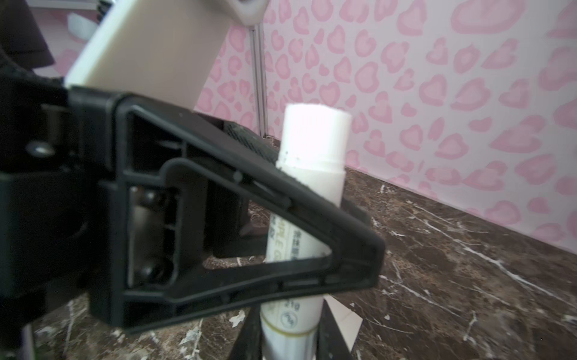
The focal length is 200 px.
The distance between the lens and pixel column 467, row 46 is 0.41 meters.
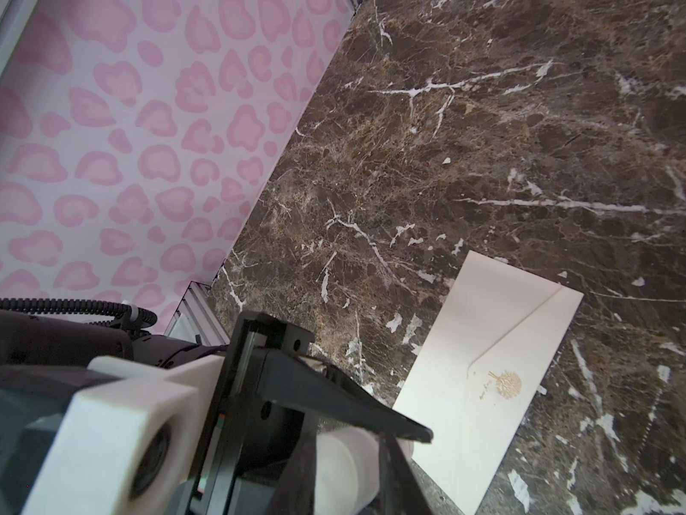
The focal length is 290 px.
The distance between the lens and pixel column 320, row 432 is 0.23 meters.
